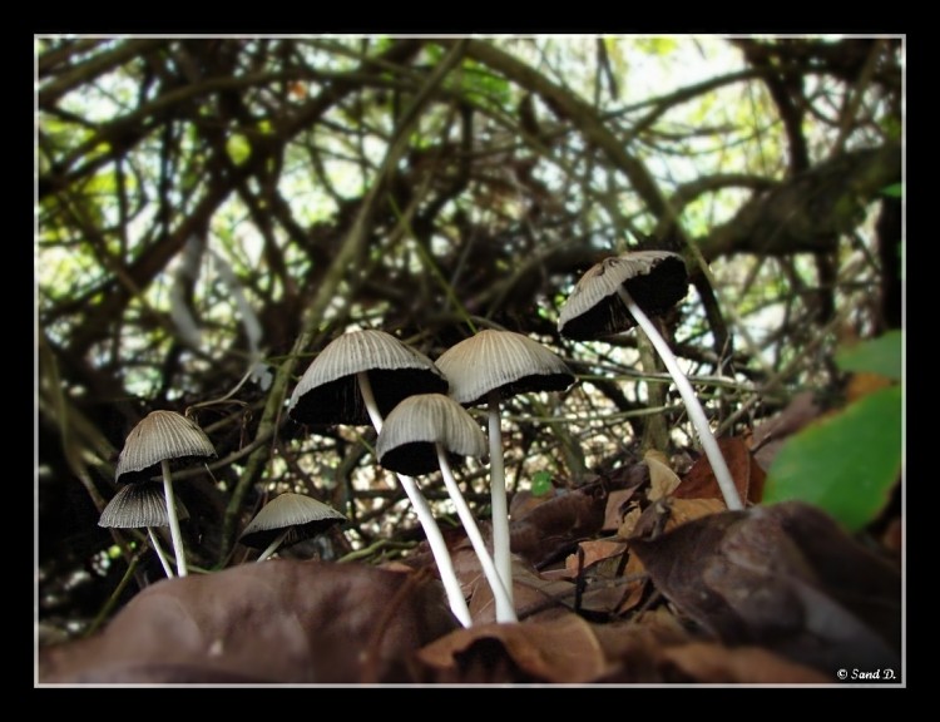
The real-world width of the tall mushroom at pixel (x=367, y=399) is close to 40 millimeters.
The depth of the tall mushroom at pixel (x=367, y=399) is 331 millimeters.
Measured across, the mushroom stem at pixel (x=421, y=517) comes to 3 millimeters.
The longest visible dimension of the mushroom stem at pixel (x=421, y=517) is 68 millimeters.
The distance from the camera to the fallen leaf at pixel (x=261, y=628) is 287 millimeters.
The object referred to as the tall mushroom at pixel (x=367, y=399) is roughly 84 millimeters long.
